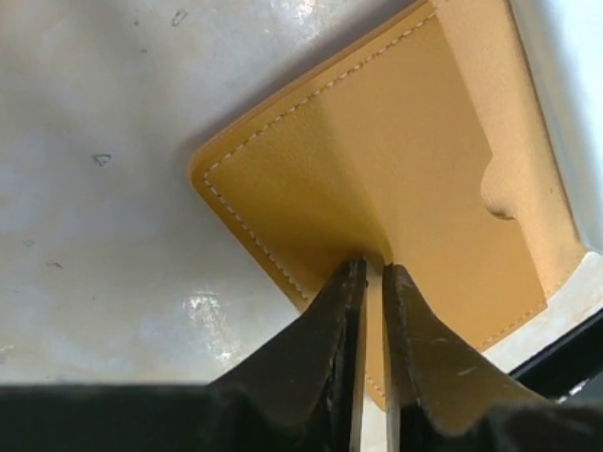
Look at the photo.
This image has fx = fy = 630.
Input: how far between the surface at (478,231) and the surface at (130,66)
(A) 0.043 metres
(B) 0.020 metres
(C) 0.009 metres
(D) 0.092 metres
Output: D
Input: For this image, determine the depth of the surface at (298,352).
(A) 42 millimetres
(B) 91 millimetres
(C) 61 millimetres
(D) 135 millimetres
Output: B
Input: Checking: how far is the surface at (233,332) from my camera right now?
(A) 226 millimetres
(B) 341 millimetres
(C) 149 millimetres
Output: C
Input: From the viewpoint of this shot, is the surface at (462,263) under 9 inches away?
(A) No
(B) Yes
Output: B
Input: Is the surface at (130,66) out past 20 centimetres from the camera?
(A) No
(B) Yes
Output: A
